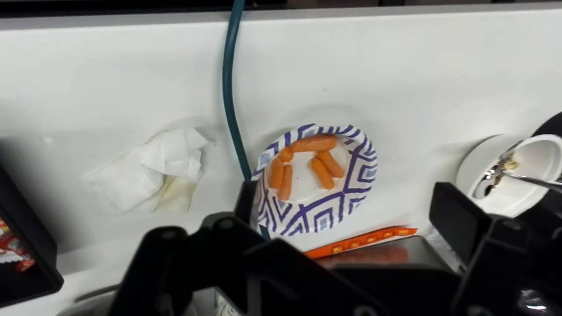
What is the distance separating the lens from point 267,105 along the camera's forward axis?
12.49 inches

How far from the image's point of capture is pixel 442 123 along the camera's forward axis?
39.2 cm

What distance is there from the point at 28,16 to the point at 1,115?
8.2 centimetres

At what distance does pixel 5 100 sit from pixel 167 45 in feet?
0.437

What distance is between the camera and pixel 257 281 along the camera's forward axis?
94mm

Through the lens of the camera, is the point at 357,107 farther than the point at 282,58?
Yes

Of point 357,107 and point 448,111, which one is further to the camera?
point 448,111

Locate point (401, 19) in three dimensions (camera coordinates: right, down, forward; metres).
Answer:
(0.111, -0.132, 0.303)

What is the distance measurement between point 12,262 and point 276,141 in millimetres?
280

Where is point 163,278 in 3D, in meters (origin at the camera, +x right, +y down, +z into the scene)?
(-0.032, 0.032, 0.087)

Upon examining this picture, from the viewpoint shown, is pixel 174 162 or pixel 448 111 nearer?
pixel 174 162

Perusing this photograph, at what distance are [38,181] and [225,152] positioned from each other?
172mm

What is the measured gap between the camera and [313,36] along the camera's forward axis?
0.291 m

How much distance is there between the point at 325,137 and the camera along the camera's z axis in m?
0.344

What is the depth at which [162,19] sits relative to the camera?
0.260m

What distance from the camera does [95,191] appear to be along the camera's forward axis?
12.56 inches

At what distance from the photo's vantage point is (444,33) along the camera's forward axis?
12.72 inches

